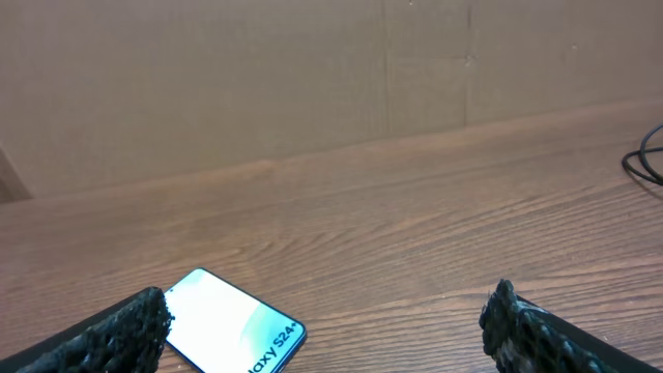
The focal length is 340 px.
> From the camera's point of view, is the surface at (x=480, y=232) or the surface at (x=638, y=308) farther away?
the surface at (x=480, y=232)
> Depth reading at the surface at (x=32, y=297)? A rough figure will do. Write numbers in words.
fifteen inches
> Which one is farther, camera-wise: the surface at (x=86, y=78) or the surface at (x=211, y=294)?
the surface at (x=86, y=78)
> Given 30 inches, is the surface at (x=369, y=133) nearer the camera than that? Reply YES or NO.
YES
